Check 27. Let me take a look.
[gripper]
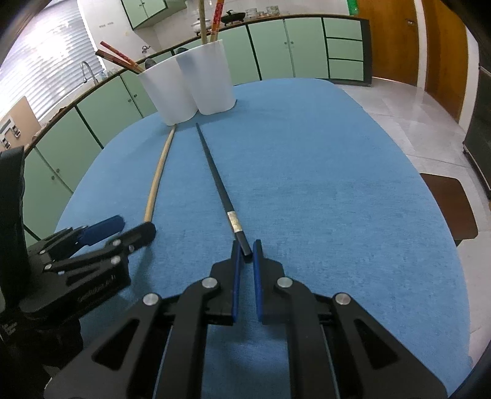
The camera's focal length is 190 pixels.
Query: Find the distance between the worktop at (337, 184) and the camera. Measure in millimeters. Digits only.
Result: 146
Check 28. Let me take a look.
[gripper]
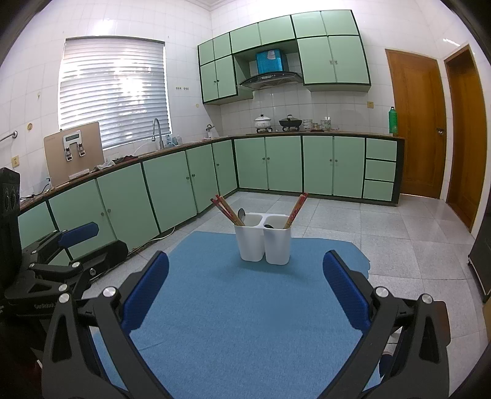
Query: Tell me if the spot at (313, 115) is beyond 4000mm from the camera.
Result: no
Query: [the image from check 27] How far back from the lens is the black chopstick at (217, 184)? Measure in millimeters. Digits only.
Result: 174
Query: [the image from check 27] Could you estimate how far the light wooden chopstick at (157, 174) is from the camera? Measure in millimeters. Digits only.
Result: 214
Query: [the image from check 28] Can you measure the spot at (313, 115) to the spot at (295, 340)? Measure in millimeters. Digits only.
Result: 2578
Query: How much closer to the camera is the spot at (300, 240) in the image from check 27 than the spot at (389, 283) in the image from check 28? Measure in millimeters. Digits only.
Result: 696
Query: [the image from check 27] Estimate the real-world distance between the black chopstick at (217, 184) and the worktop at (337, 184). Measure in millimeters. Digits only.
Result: 107
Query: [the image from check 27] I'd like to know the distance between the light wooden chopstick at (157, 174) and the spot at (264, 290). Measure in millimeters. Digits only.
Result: 194
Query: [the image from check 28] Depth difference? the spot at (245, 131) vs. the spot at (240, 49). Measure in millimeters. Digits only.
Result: 946
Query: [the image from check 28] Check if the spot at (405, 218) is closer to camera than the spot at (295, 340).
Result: no
